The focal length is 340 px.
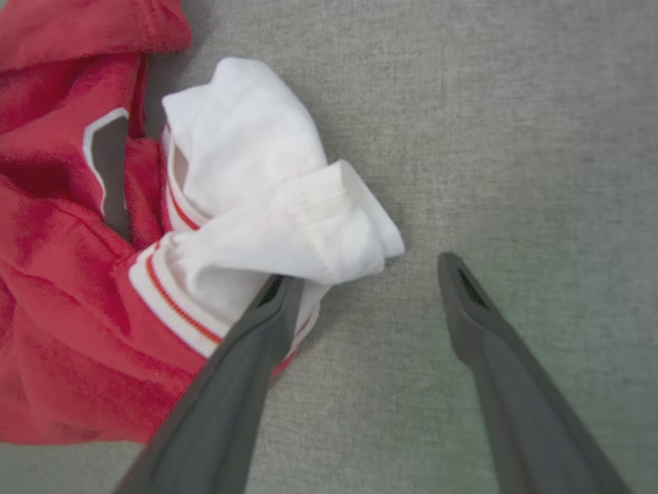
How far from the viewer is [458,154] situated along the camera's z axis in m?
0.108

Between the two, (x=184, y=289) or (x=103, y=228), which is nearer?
(x=184, y=289)

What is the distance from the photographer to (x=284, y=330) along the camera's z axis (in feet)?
0.280

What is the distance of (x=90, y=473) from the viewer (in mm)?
170

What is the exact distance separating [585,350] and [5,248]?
0.183 metres

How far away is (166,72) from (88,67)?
30 mm

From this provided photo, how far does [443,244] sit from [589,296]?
0.047 metres

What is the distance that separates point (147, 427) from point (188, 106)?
0.106 meters

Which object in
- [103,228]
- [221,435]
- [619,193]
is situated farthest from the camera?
[103,228]

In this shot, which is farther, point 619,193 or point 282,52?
point 282,52

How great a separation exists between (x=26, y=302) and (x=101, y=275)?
31 millimetres

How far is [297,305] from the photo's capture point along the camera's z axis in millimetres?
94

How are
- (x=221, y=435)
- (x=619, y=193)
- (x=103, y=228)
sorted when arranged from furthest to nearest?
(x=103, y=228) > (x=619, y=193) > (x=221, y=435)

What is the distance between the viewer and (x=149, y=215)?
124mm

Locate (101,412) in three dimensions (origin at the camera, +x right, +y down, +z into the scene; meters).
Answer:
(-0.074, 0.053, 0.114)

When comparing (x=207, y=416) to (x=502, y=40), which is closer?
(x=207, y=416)

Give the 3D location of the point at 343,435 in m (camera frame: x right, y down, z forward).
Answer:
(0.005, 0.069, 0.122)

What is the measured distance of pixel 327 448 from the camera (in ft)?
0.409

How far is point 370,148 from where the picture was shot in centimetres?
11.8

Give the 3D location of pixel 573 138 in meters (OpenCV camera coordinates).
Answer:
(0.077, -0.034, 0.096)

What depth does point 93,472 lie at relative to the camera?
17.0 centimetres

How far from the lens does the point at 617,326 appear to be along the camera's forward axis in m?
0.091
